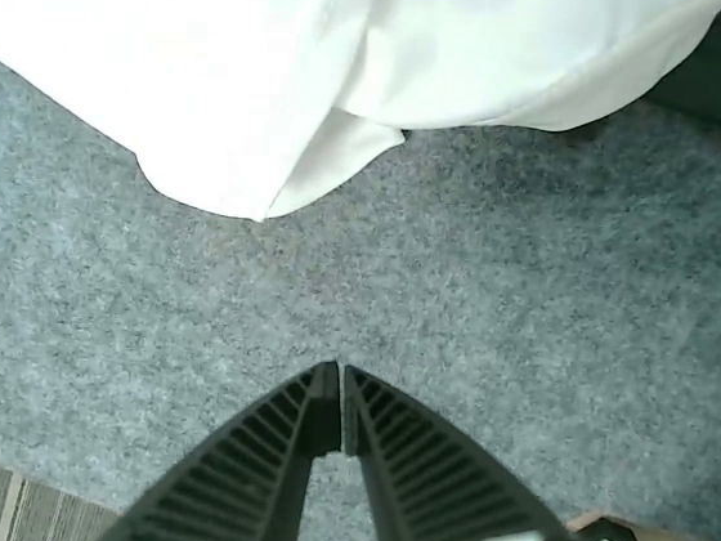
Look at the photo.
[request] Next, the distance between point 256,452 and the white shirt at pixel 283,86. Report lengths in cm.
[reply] About 8.7 cm.
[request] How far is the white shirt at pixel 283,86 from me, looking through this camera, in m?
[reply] The camera is 0.142 m from the white shirt at pixel 283,86.
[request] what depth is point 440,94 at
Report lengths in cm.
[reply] Roughly 15.8 cm from the viewpoint.
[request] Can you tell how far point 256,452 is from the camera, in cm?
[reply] Depth: 10.1 cm.
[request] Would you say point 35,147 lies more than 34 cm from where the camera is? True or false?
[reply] false
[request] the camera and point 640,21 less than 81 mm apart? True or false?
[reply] false
